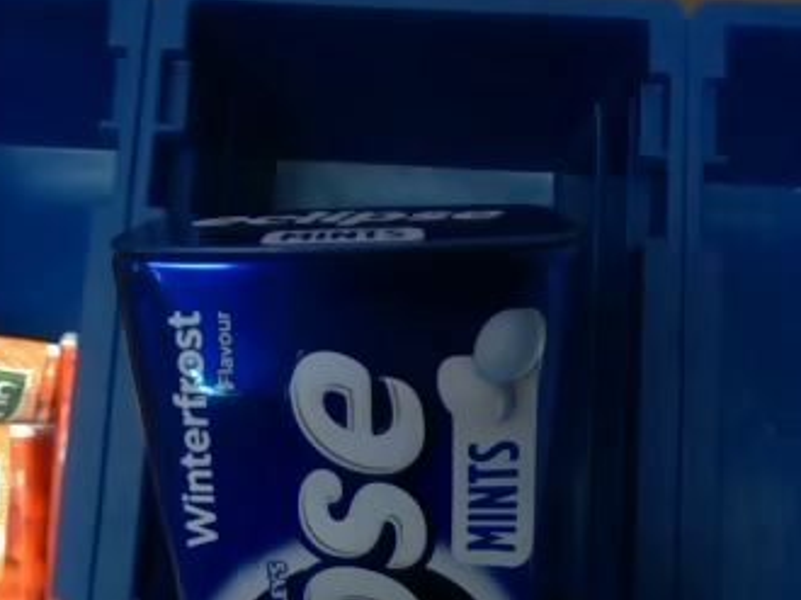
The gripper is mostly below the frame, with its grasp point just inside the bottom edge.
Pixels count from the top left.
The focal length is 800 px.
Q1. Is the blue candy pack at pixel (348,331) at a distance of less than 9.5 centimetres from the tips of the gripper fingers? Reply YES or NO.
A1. YES.

